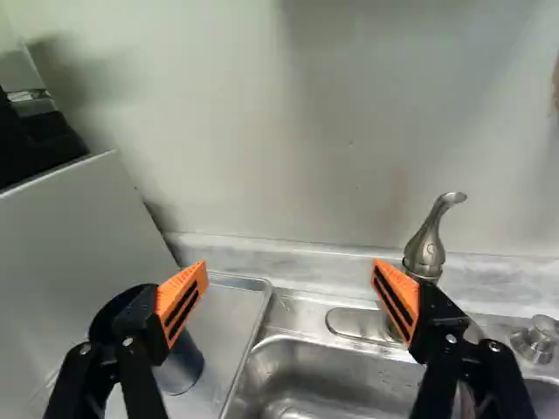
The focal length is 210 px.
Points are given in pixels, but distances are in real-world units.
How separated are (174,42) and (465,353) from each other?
0.455 m

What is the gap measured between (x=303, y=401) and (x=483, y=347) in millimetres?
473

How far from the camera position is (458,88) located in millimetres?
254

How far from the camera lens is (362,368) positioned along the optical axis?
1.198 ft

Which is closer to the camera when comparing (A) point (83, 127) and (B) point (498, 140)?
(B) point (498, 140)

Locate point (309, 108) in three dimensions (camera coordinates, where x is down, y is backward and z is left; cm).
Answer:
(-16.2, -30.6, -3.3)

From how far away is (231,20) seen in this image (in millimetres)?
269

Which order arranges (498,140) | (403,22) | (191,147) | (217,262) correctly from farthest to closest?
(217,262)
(191,147)
(498,140)
(403,22)

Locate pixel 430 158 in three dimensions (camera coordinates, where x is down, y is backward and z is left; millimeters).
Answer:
(-89, -306, -211)

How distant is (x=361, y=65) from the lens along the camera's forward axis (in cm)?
26.5

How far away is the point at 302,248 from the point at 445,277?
0.269 metres

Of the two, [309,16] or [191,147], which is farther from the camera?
[191,147]

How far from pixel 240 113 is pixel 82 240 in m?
0.305

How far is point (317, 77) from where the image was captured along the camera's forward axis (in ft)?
0.927

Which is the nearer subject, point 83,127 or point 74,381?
point 74,381

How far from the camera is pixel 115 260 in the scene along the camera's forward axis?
13.92 inches

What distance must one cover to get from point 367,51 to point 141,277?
0.519 m

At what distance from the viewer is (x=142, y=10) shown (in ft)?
0.929

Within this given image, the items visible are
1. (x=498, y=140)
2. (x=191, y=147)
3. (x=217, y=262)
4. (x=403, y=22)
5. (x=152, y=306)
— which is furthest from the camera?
(x=217, y=262)

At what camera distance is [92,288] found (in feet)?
1.047

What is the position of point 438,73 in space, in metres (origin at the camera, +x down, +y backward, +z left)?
(-0.179, -0.252, -0.186)

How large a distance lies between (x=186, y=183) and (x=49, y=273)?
0.246 m

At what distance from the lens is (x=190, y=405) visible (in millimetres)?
305
